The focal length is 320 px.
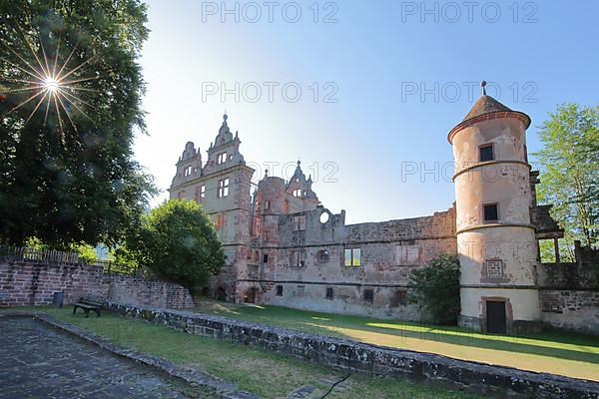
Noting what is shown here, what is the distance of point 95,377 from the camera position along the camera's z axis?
15.4 feet

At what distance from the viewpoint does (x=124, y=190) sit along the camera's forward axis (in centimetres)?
1655

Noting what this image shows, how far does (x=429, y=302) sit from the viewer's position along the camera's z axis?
15.7 meters

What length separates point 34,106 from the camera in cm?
1342

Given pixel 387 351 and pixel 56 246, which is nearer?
pixel 387 351

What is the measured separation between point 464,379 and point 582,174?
18.1 meters

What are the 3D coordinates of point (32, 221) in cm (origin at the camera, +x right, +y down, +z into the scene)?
(-1157, 97, 1404)

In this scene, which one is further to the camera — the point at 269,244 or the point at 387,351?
the point at 269,244

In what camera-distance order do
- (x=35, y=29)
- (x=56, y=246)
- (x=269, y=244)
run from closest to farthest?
(x=35, y=29) → (x=56, y=246) → (x=269, y=244)

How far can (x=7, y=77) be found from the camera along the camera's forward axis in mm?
12953

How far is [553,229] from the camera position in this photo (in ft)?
44.8

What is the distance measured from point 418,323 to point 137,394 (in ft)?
50.2

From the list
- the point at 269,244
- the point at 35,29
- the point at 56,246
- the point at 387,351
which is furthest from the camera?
the point at 269,244

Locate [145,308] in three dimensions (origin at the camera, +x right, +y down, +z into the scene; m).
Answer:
(-4.73, 3.35, 9.93)

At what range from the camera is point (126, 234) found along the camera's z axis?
58.2 ft

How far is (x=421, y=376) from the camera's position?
4.56 metres

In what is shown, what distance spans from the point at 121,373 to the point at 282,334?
9.09 ft

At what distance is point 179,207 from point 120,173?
4420 millimetres

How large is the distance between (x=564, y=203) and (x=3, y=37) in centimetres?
2629

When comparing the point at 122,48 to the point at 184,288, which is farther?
the point at 184,288

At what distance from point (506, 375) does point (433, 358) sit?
0.97 m

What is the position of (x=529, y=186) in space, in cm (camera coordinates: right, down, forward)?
(1009, -59, 1420)

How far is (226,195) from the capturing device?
25.6 metres
